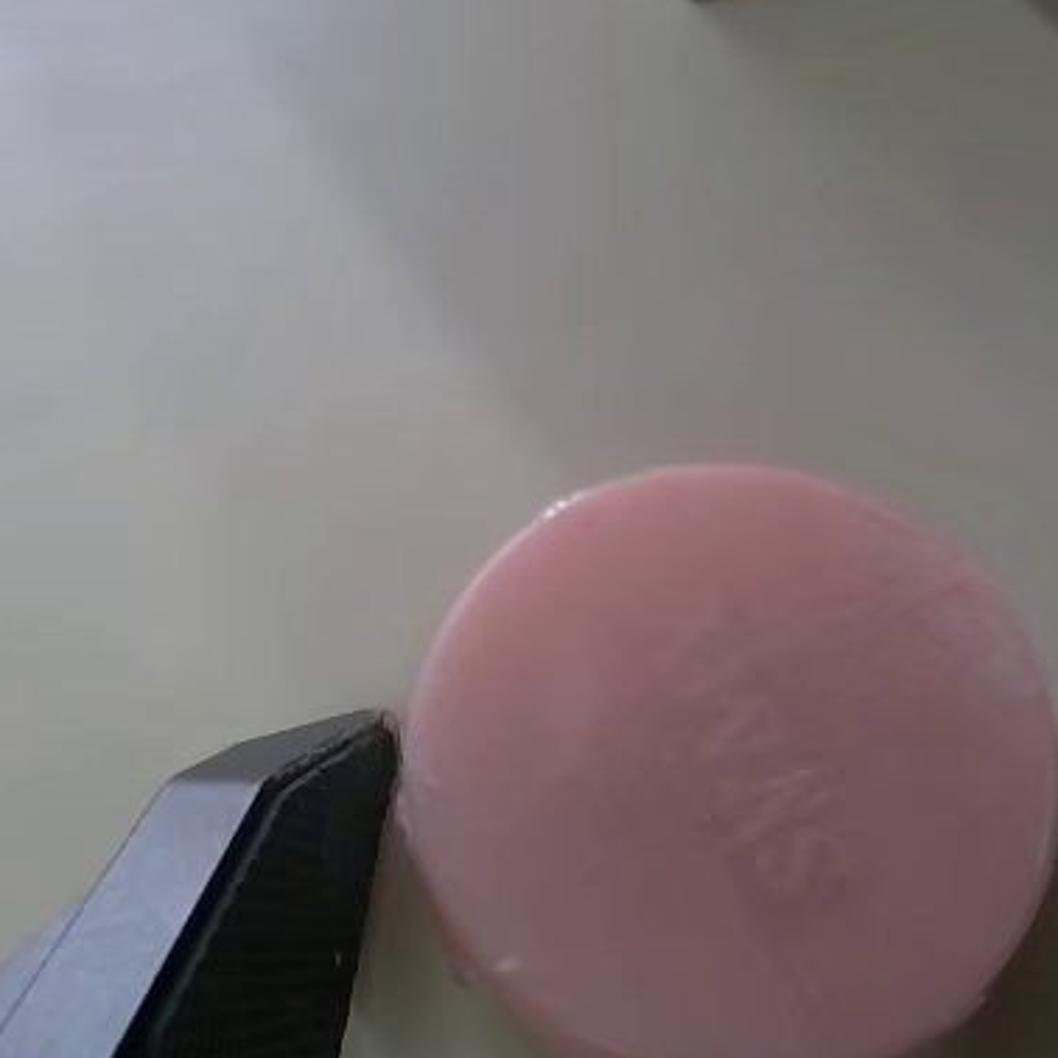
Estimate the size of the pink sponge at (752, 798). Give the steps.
Actual size ≈ 5.2 cm
Edge pixels: (449, 622), (1012, 950)
Size in the image = √((1012 − 449)² + (950 − 622)²) = 652 px
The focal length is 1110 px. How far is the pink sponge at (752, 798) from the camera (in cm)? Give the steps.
Distance from the camera = focal length × actual size ÷ size in the image = 1110 × 5.2 ÷ 652 = 8.9 cm
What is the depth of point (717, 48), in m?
0.156
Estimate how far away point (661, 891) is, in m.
0.085
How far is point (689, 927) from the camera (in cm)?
8.4
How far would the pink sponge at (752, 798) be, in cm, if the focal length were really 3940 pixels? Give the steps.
Distance from the camera = focal length × actual size ÷ size in the image = 3940 × 5.2 ÷ 652 = 31.4 cm
